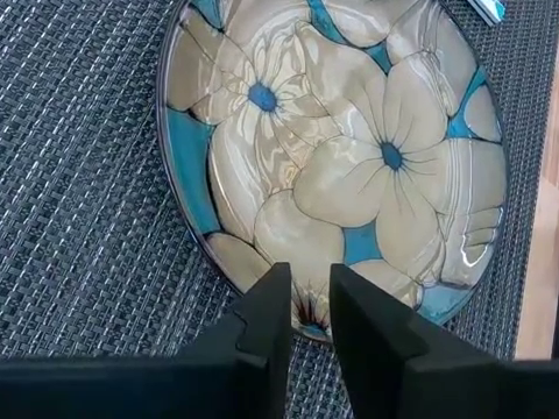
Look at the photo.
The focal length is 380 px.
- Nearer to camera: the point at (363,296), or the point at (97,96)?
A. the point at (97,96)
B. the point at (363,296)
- B
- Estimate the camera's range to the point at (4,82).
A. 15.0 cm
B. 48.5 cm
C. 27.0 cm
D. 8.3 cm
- A
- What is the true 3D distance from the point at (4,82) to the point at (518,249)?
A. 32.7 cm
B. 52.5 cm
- A
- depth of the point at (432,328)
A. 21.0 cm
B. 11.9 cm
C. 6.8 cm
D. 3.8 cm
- C
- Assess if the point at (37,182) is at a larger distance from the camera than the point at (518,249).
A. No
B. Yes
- A
